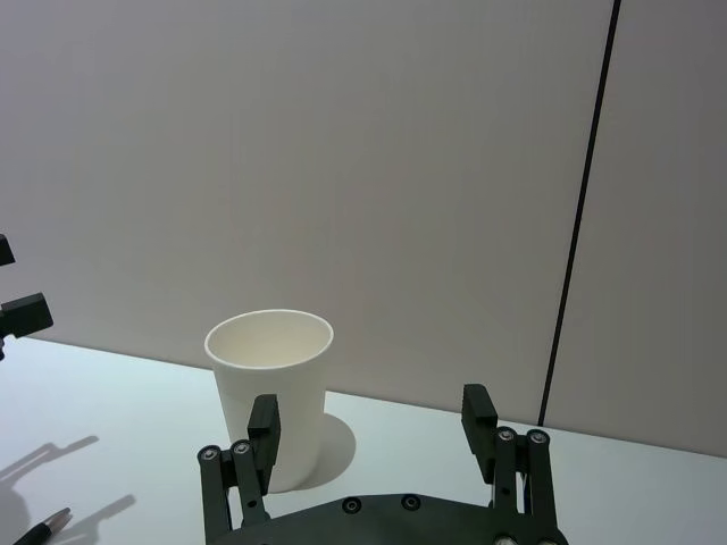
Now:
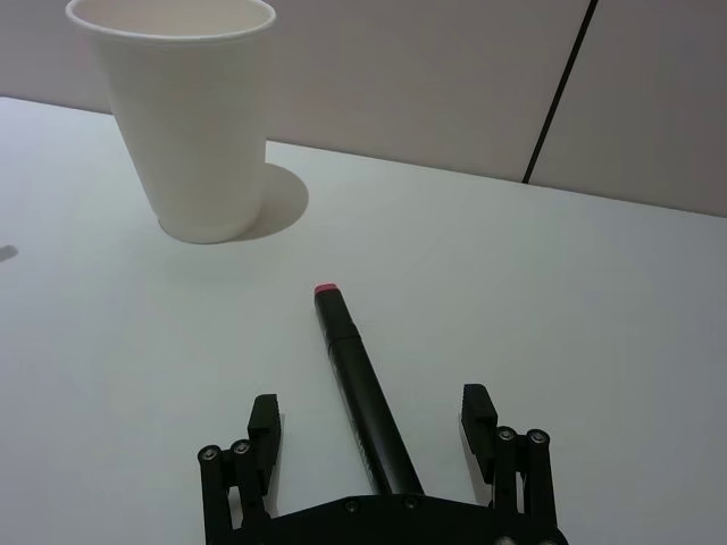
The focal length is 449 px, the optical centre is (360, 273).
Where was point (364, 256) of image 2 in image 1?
hidden
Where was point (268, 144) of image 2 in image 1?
[326, 395]
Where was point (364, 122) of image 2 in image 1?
[400, 377]
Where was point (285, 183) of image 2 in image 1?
[337, 432]
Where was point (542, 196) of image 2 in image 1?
[555, 439]
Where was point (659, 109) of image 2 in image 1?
[637, 368]
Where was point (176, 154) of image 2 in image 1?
hidden
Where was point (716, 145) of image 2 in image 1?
[696, 396]
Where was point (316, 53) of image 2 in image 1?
[361, 331]
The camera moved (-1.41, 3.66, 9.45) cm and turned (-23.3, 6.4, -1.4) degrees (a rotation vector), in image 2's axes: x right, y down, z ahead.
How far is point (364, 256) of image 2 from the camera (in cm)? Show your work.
Match in image 1: hidden, so can't triangulate
Depth by eye ≈ 27.0 cm
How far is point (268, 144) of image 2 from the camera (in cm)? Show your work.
Match in image 1: (326, 395)
Lens distortion: small
With the camera's turn undone = (326, 395) rotated by (23.3, -6.4, 1.4) degrees = (275, 208)
Disparity in y = 208 - 144 = 64 px
Pixels from centre = 208 - 273 = -65 px
Depth = (focal length * move down - pixels from centre * move ahead) / disparity = (449 * 3.66 - (-65) * 9.45) / 64 = (1643.34 - (-614.25)) / 64 = 2257.59 / 64 = 35.3 cm
